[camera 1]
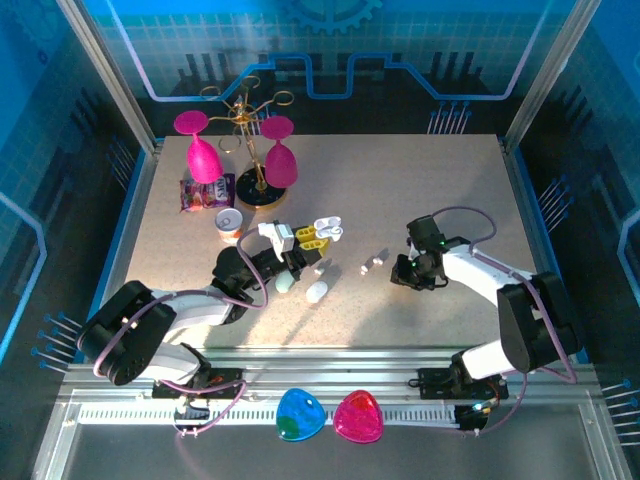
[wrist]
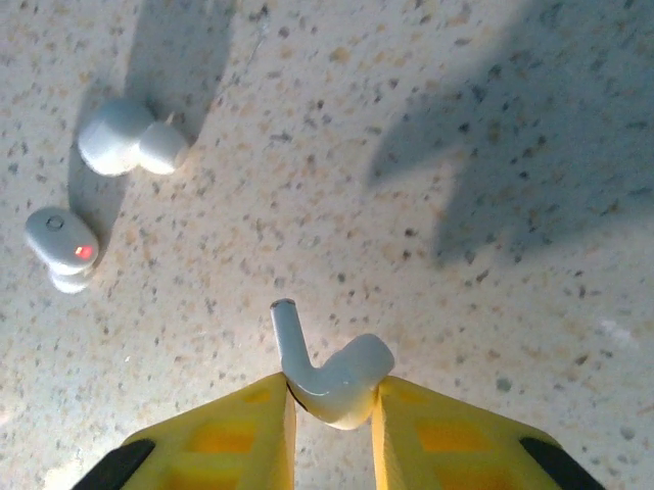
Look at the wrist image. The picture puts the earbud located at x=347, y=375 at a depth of 3 inches.
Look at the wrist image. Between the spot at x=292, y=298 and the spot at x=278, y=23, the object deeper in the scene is the spot at x=292, y=298.
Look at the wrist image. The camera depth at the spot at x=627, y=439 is 4 inches.
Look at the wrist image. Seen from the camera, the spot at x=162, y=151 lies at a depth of 4 inches.
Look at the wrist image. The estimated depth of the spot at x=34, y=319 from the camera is 6 inches.
